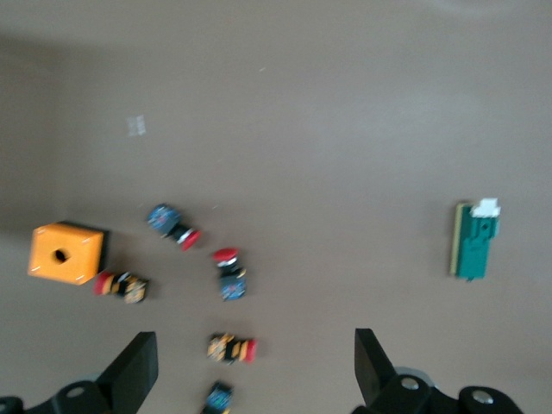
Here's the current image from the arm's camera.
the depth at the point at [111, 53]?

Depth: 49.6 centimeters.

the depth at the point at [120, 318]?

Depth: 56.0 centimeters.

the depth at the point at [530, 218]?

Depth: 55.0 centimeters.

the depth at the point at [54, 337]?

Depth: 56.2 centimeters.

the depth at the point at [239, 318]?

Depth: 56.5 centimeters.

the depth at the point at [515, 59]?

Depth: 51.0 centimeters.

